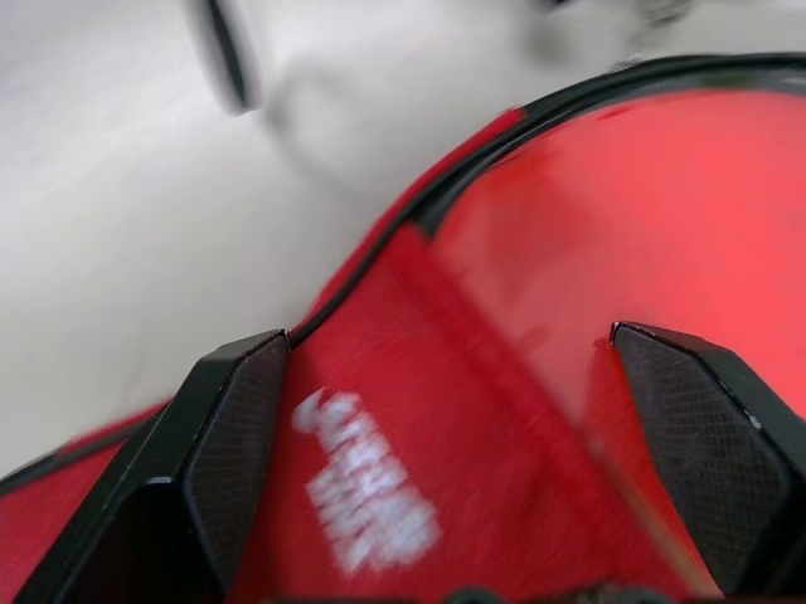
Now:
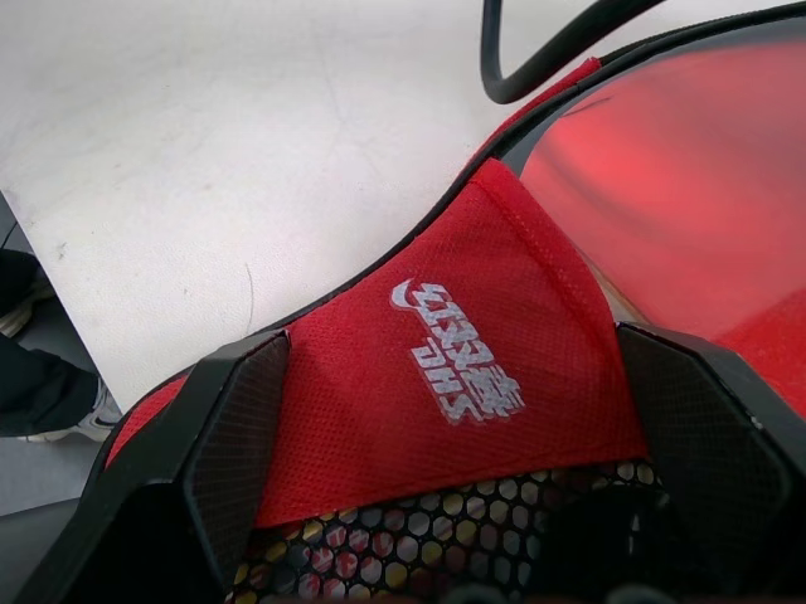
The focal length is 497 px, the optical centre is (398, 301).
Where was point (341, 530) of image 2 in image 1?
out of view
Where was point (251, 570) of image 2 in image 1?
on the gripper
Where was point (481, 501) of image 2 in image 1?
out of view
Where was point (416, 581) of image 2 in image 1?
out of view
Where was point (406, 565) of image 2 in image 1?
out of view
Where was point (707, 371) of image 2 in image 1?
on the gripper
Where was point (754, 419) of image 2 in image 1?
on the gripper
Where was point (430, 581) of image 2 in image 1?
out of view
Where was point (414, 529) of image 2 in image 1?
out of view
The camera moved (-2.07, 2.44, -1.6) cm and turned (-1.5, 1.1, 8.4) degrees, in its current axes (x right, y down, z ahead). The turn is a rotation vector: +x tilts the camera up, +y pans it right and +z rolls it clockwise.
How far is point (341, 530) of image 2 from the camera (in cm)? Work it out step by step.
Match in image 1: out of view, so can't triangulate
Estimated depth ≈ 8.6 cm
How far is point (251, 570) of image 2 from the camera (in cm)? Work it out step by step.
Match in image 1: it moves with the camera, so can't triangulate
Estimated depth ≈ 8.4 cm
